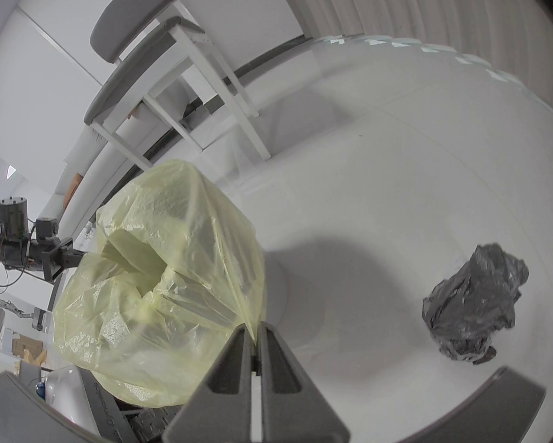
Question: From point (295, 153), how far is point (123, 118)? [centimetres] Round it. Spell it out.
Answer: Forty-nine centimetres

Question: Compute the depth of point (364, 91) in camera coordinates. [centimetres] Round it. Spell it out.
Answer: Fifty-three centimetres

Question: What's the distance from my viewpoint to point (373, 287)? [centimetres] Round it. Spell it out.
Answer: Twenty-five centimetres

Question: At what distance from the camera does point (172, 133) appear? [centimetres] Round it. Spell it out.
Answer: One hundred thirty-seven centimetres

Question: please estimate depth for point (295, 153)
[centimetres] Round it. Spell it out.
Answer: Fifty centimetres

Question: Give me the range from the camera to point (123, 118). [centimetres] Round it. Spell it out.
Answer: Thirty-four centimetres

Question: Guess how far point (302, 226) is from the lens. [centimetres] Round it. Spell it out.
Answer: Thirty-six centimetres

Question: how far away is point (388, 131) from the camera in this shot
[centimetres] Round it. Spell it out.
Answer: Thirty-nine centimetres

